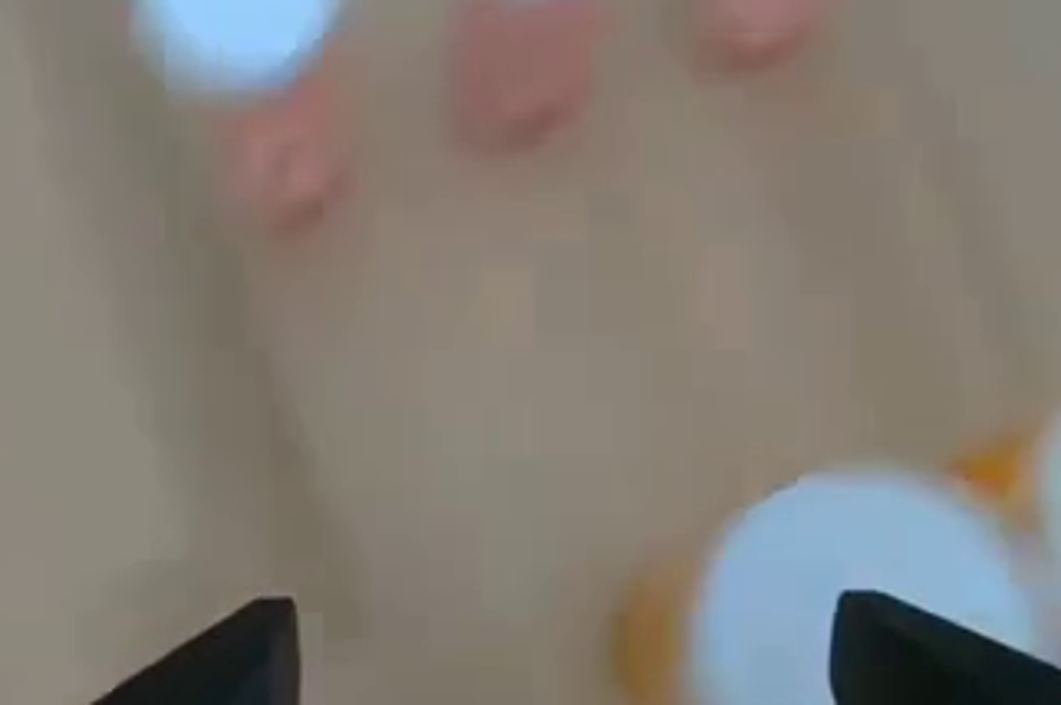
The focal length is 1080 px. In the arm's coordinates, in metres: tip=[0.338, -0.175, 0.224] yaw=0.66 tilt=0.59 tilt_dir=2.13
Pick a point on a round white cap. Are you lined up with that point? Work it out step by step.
Round white cap: at (235, 8)
Spot straight below the gripper: (502, 672)
Offset right in the image ≈ -0.042 m
Offset up in the image ≈ 0.087 m
Image right, in the arm's axes = (cos(yaw), sin(yaw)) = (cos(0.66), sin(0.66)) = (0.790, 0.613)
Image up, in the arm's axes = (-sin(yaw), cos(yaw)) = (-0.613, 0.790)
Move = offset right × image right + offset up × image up = -0.042 × (0.790, 0.613) + 0.087 × (-0.613, 0.790) = (-0.087, 0.043) m
Target = tip + move = (0.338, -0.175) + (-0.087, 0.043) = (0.251, -0.132) m
Distance to move = √((-0.087)² + 0.043²) = 0.097 m
Lined up (within 0.02 m)? 0.097 ≥ 0.02, so no
